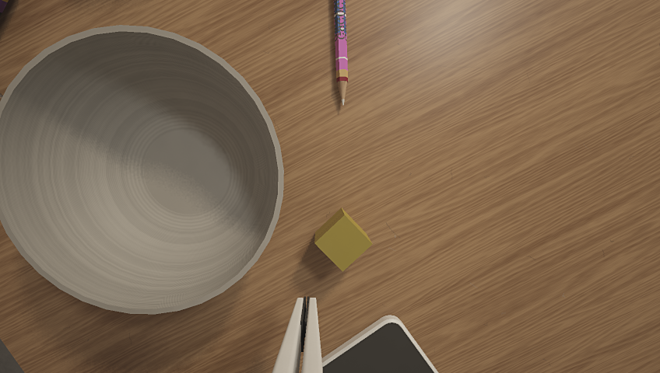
Judge whether pixel [36, 157] lies more than 7 cm away from the camera. Return a boolean.
=> true
Need the farther of pixel [153, 358] and the cube near [342, 239] from the camera.
=> pixel [153, 358]
how far away is pixel [552, 102] from the camera in this shot
I need it in centimeters. Leave out the unit.
=> 19.8
Measure how far pixel [619, 134] and the bowl near [137, 169] are from each other. I need it in centimeters. Leave out the unit.
=> 35.5
Need depth of the bowl near [137, 169] from the camera. I need it in centimeters. Leave out the unit.
=> 18.8
how far the cube near [342, 239] from pixel [153, 358]
I need it in centimeters. Leave out the unit.
=> 17.8
Estimate the camera's range to pixel [266, 259]. I need it in centimeters. Leave out the unit.
=> 20.3
the depth at pixel [438, 99]? I need it in centimeters. Leave out the unit.
=> 19.5
